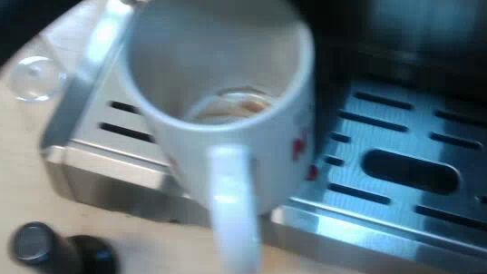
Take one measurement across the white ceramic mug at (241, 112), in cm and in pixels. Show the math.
True span ~ 7.7 cm
Opposite edges: (166, 155), (312, 74)
Apparent span = sqrt((312 - 166)**2 + (155 - 74)**2) = 167 px
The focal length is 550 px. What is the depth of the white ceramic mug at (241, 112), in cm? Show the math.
Depth = focal length * true span / apparent span = 550 * 7.7 / 167 = 25.4 cm
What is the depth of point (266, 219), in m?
0.312
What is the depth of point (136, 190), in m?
0.327
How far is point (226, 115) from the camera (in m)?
0.303
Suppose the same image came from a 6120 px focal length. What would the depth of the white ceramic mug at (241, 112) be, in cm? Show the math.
Depth = focal length * true span / apparent span = 6120 * 7.7 / 167 = 282.2 cm
